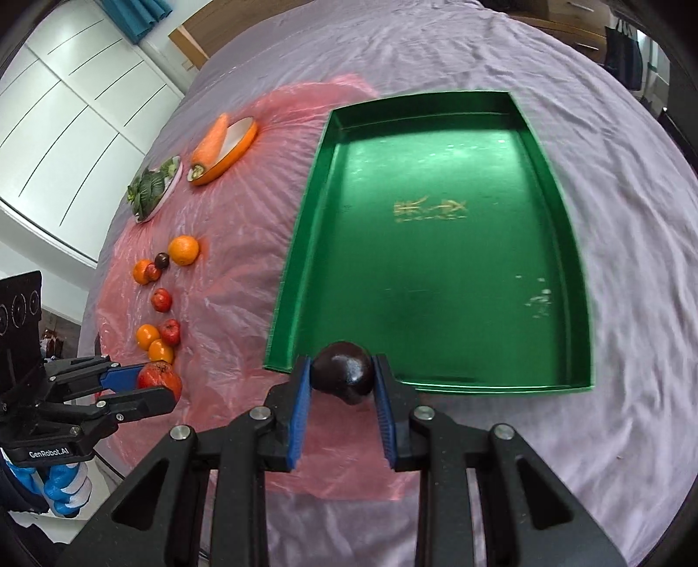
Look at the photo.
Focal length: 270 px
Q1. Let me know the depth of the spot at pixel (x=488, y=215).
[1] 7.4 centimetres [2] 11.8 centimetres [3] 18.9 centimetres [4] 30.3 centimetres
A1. [3]

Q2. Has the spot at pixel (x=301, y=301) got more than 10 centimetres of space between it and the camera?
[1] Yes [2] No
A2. [1]

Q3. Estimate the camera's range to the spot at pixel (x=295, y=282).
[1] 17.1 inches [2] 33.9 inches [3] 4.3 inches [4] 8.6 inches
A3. [4]

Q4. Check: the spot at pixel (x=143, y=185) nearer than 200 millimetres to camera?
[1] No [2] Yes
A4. [1]

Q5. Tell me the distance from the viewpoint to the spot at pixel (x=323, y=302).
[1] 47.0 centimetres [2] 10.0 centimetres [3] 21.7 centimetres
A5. [3]

